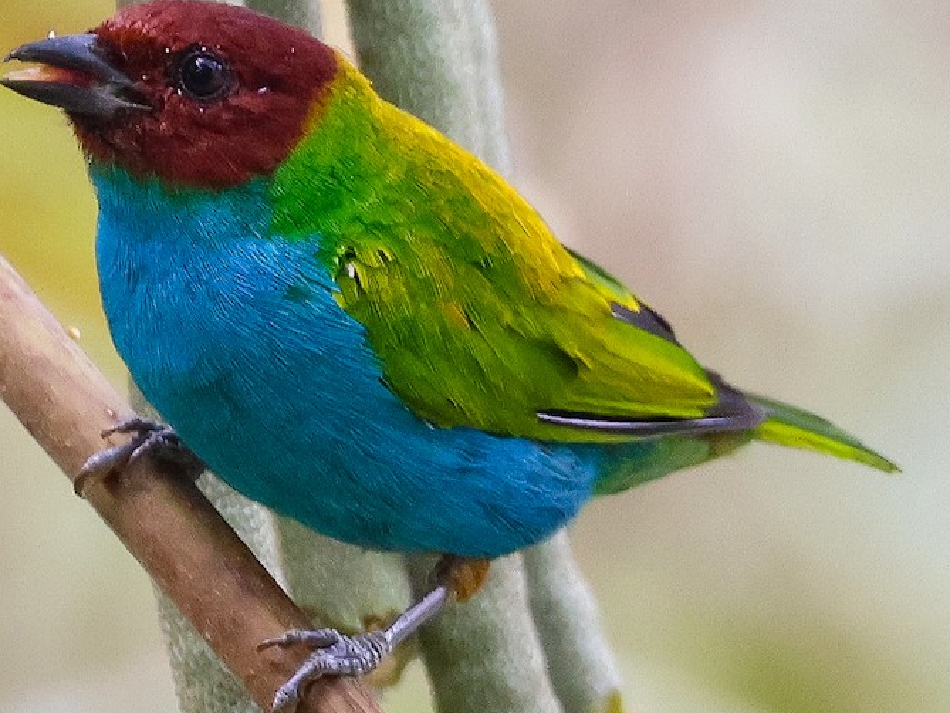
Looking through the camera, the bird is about 26.7 centimeters away.
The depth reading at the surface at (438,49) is 27.1 centimeters.
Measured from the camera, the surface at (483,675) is 26.6 centimeters away.
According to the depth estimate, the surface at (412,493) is 27.1 centimeters from the camera.
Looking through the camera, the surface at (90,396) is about 24.4 centimeters away.
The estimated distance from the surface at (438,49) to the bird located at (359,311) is 3.5 centimeters.
